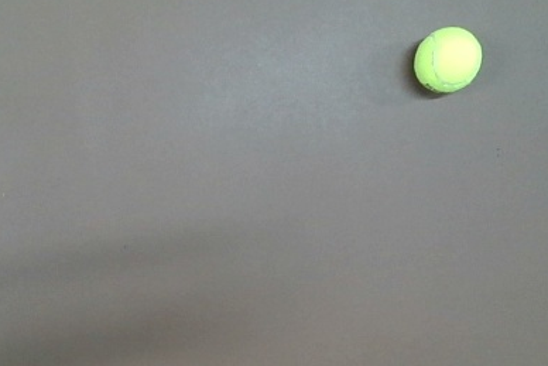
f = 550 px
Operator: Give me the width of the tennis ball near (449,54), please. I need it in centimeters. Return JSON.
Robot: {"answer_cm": 6.5}
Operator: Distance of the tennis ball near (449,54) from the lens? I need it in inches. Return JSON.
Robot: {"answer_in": 21.8}
